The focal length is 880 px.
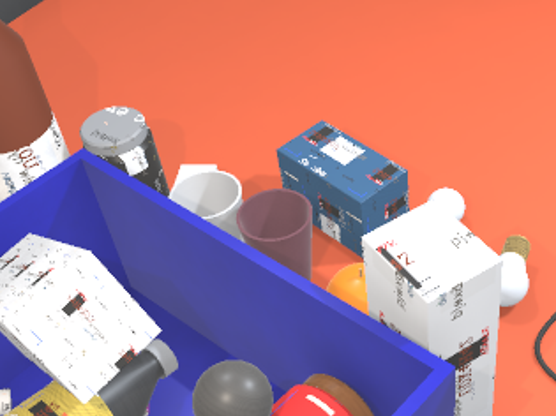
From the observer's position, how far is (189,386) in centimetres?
79.8

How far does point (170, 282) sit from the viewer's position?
81.8cm

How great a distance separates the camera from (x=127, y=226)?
0.808 m

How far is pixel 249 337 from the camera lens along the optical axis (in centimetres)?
76.3

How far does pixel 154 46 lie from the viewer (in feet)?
4.054

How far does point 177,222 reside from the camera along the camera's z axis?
2.383ft

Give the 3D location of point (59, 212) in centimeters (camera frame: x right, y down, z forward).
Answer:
(-19.0, 0.6, 79.6)

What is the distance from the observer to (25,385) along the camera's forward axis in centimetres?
82.7

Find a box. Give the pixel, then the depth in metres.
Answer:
(62,312), 0.598 metres

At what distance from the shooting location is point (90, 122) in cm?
88.6
